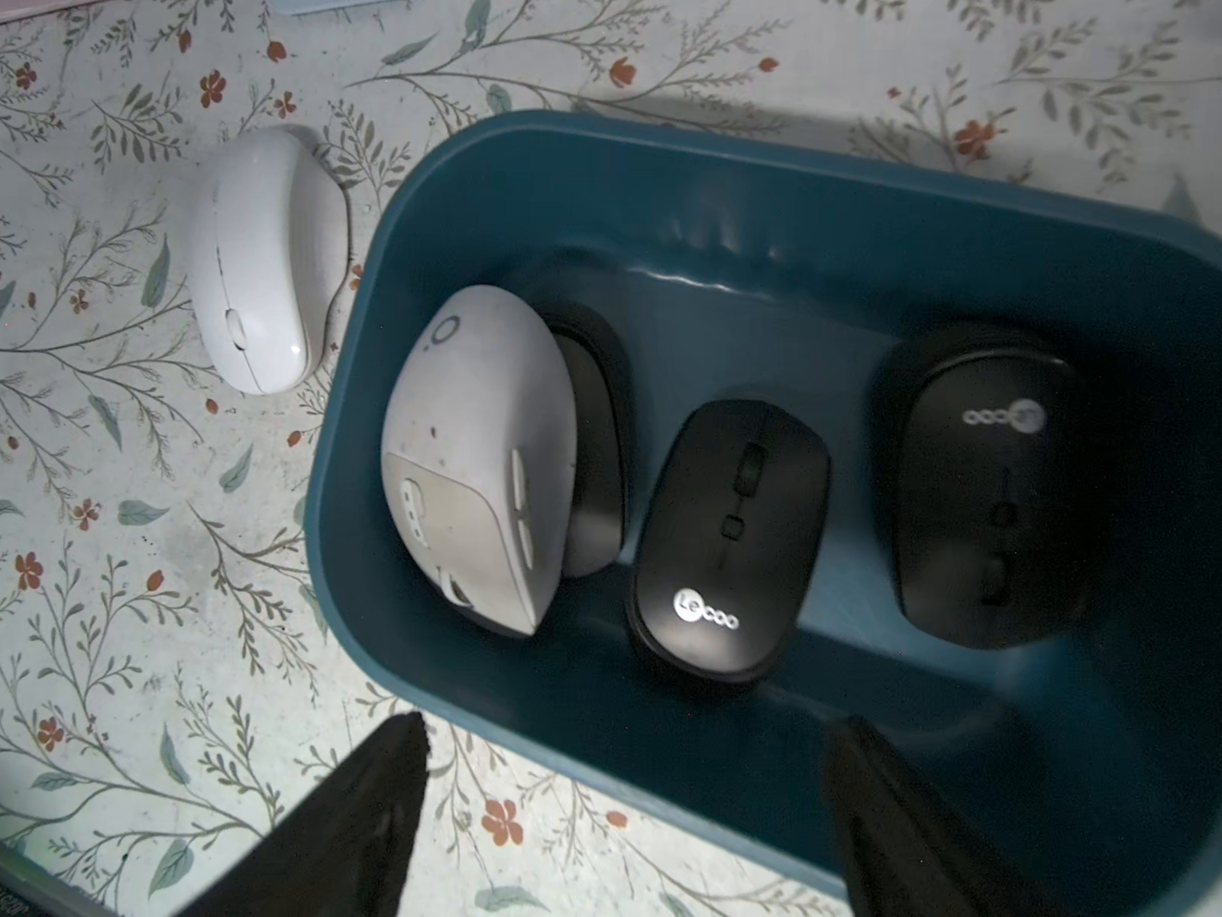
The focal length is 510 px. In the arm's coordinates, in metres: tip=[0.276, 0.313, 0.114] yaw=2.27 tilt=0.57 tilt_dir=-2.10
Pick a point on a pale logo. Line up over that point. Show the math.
Pale logo: at (690, 607)
Where the gripper would land: (679, 636)
Error right in the image ≈ 0.003 m
Error up in the image ≈ 0.008 m
Image right, in the arm's axes = (cos(yaw), sin(yaw)) = (cos(2.27), sin(2.27)) = (-0.644, 0.765)
Image up, in the arm's axes = (-sin(yaw), cos(yaw)) = (-0.765, -0.644)
Move = error right × image right + error up × image up = 0.003 × (-0.644, 0.765) + 0.008 × (-0.765, -0.644) = (-0.008, -0.003) m
Target = tip + move = (0.276, 0.313) + (-0.008, -0.003) = (0.268, 0.310) m
Distance to move = √((-0.008)² + (-0.003)²) = 0.009 m
Lined up before the move (within 0.02 m)? 0.009 < 0.02, so yes
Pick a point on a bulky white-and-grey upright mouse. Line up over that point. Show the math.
Bulky white-and-grey upright mouse: at (475, 462)
Where the gripper would land: (679, 636)
Error right in the image ≈ -0.050 m
Error up in the image ≈ 0.050 m
Image right, in the arm's axes = (cos(yaw), sin(yaw)) = (cos(2.27), sin(2.27)) = (-0.644, 0.765)
Image up, in the arm's axes = (-sin(yaw), cos(yaw)) = (-0.765, -0.644)
Move = error right × image right + error up × image up = -0.050 × (-0.644, 0.765) + 0.050 × (-0.765, -0.644) = (-0.006, -0.070) m
Target = tip + move = (0.276, 0.313) + (-0.006, -0.070) = (0.270, 0.243) m
Distance to move = √((-0.006)² + (-0.070)²) = 0.070 m
Lined up before the move (within 0.02 m)? 0.070 ≥ 0.02, so no
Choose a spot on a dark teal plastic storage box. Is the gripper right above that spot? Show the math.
Dark teal plastic storage box: at (711, 151)
Where the gripper would land: (679, 636)
Error right in the image ≈ 0.013 m
Error up in the image ≈ 0.125 m
Image right, in the arm's axes = (cos(yaw), sin(yaw)) = (cos(2.27), sin(2.27)) = (-0.644, 0.765)
Image up, in the arm's axes = (-sin(yaw), cos(yaw)) = (-0.765, -0.644)
Move = error right × image right + error up × image up = 0.013 × (-0.644, 0.765) + 0.125 × (-0.765, -0.644) = (-0.104, -0.071) m
Target = tip + move = (0.276, 0.313) + (-0.104, -0.071) = (0.172, 0.242) m
Distance to move = √((-0.104)² + (-0.071)²) = 0.126 m
Lined up (within 0.02 m)? 0.126 ≥ 0.02, so no
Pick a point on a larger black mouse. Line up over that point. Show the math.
Larger black mouse: at (990, 486)
Where the gripper would land: (679, 636)
Error right in the image ≈ 0.090 m
Error up in the image ≈ 0.045 m
Image right, in the arm's axes = (cos(yaw), sin(yaw)) = (cos(2.27), sin(2.27)) = (-0.644, 0.765)
Image up, in the arm's axes = (-sin(yaw), cos(yaw)) = (-0.765, -0.644)
Move = error right × image right + error up × image up = 0.090 × (-0.644, 0.765) + 0.045 × (-0.765, -0.644) = (-0.092, 0.040) m
Target = tip + move = (0.276, 0.313) + (-0.092, 0.040) = (0.184, 0.353) m
Distance to move = √((-0.092)² + 0.040²) = 0.100 m
Lined up before the move (within 0.02 m)? 0.100 ≥ 0.02, so no
